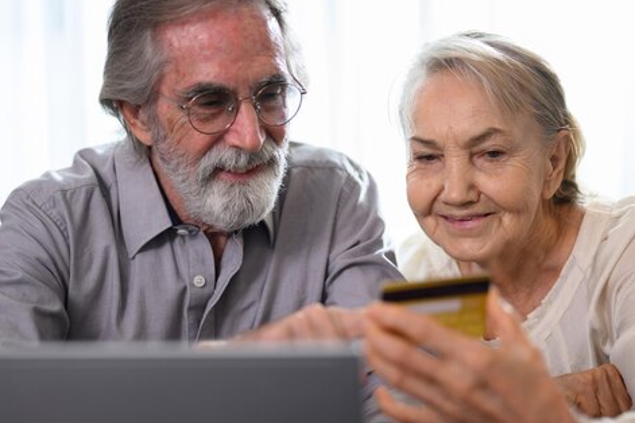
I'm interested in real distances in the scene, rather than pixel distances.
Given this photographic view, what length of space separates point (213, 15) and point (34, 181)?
1.45ft

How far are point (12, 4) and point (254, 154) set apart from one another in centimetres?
180

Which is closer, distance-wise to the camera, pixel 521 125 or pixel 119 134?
pixel 521 125

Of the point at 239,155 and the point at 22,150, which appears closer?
the point at 239,155

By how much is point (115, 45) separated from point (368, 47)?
139 cm

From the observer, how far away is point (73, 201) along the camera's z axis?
1.78 meters

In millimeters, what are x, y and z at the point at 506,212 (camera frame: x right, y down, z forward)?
(309, 1, 1652)

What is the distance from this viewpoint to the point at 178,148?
177 centimetres

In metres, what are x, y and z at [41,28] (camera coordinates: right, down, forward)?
(-0.87, -0.58, 3.21)

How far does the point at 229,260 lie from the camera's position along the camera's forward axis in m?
1.80

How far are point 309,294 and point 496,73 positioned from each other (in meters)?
0.51

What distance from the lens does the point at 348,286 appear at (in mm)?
1754

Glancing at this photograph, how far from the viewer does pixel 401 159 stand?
3150mm

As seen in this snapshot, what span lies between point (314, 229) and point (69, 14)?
168 centimetres

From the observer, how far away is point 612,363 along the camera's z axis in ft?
5.05

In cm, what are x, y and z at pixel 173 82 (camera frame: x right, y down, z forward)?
(-25, -22, 175)

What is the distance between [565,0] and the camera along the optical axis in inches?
120

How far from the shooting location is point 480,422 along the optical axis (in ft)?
3.31

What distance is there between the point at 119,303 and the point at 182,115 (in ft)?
1.13

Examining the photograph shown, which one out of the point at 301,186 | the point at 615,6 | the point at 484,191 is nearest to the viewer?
the point at 484,191

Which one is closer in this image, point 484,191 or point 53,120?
point 484,191

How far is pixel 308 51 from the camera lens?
10.3 feet

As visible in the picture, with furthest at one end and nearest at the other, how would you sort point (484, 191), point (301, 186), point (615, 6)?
point (615, 6) > point (301, 186) > point (484, 191)
